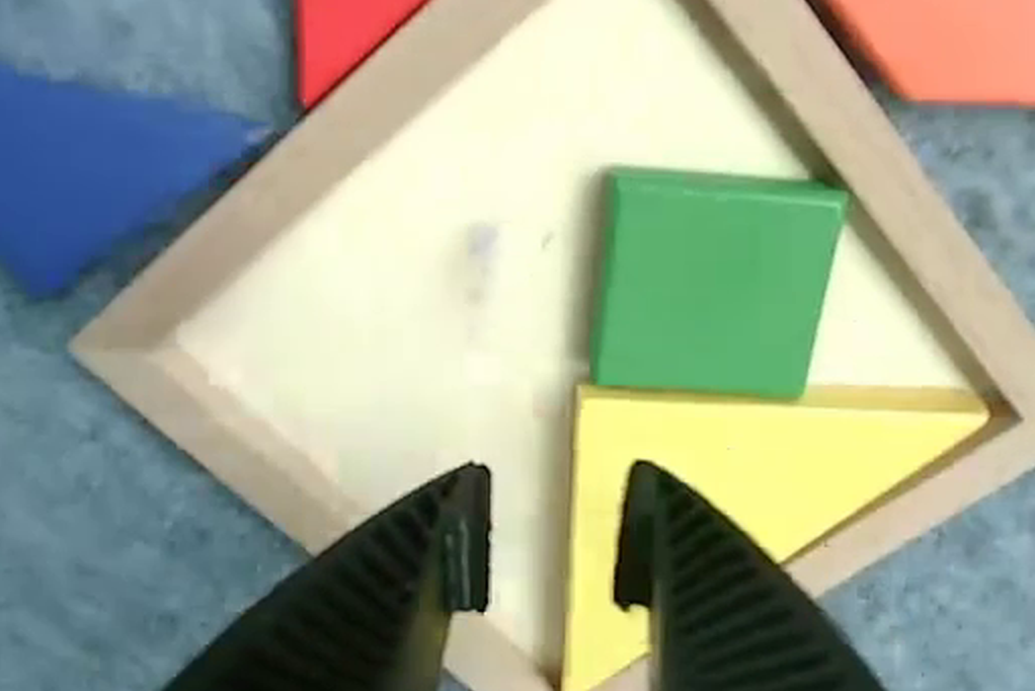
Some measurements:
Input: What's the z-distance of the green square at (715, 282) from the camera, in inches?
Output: 5.5 in, roughly.
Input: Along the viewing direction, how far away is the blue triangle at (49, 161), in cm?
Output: It's roughly 13.5 cm from the lens.
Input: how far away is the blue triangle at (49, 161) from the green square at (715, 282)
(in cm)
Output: Roughly 10.1 cm.
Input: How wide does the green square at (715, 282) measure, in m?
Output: Maybe 0.035 m.
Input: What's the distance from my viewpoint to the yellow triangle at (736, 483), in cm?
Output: 15.7 cm from the camera.
